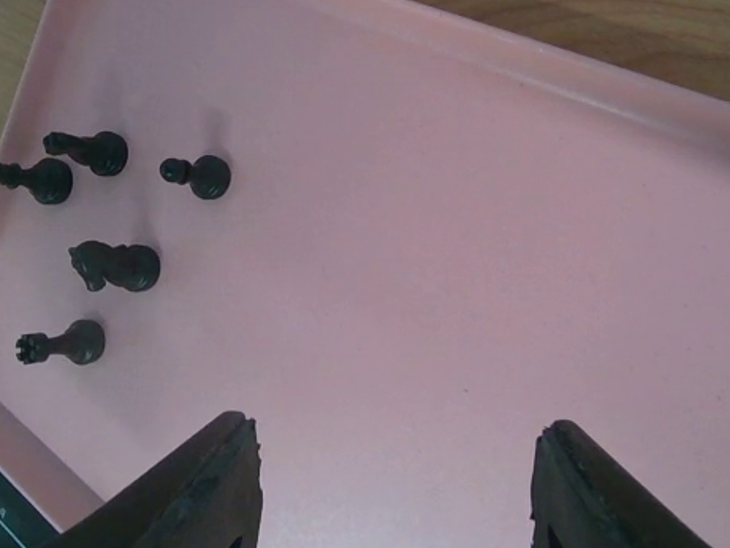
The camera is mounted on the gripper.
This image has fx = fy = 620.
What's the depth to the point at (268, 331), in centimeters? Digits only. 21.2
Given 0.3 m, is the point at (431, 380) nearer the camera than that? Yes
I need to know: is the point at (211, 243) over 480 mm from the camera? No
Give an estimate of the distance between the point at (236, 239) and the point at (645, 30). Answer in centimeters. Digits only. 14.4
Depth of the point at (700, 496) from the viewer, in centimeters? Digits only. 15.2
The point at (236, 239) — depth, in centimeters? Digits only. 21.8
